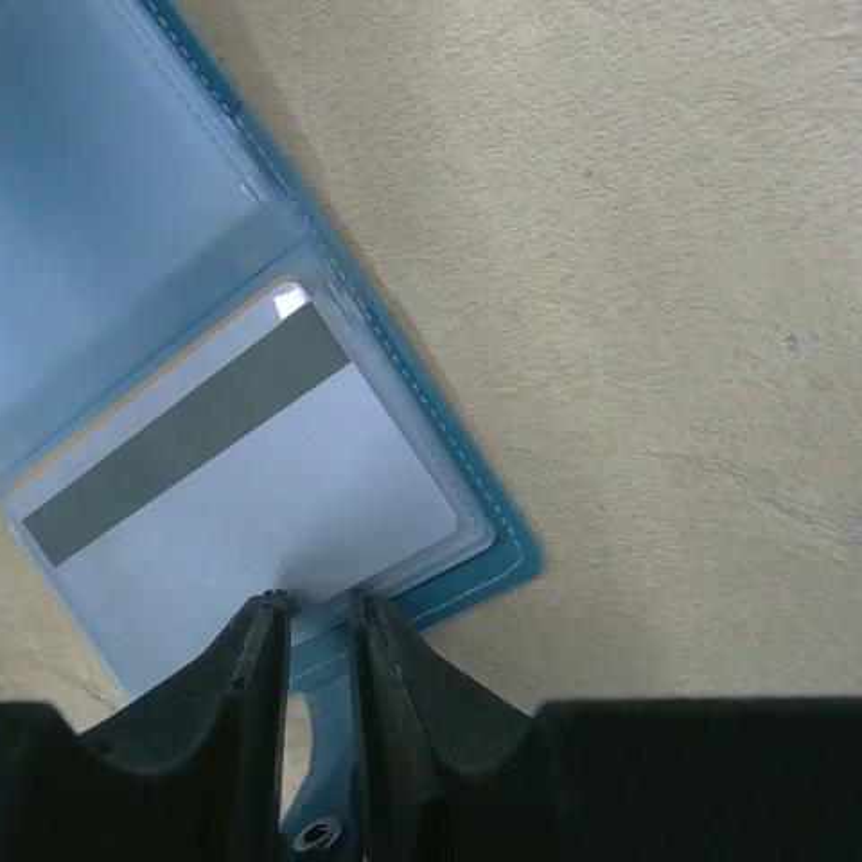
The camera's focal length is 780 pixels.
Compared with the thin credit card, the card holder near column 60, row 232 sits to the left in the photo.
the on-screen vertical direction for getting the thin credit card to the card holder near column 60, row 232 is up
